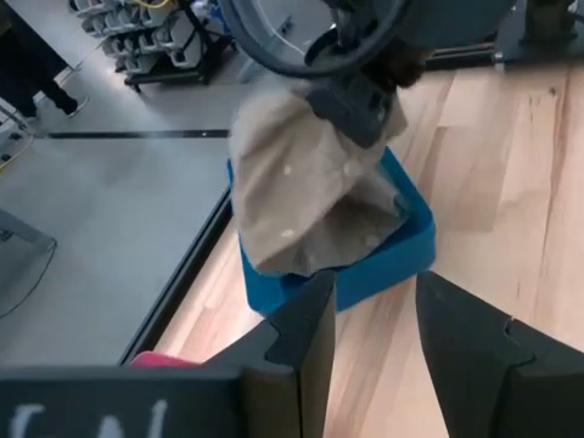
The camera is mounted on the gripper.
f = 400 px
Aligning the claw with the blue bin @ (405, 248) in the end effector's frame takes 1.8 inches right and 3.5 inches down.
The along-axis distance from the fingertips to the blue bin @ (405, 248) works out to 9.1 inches.
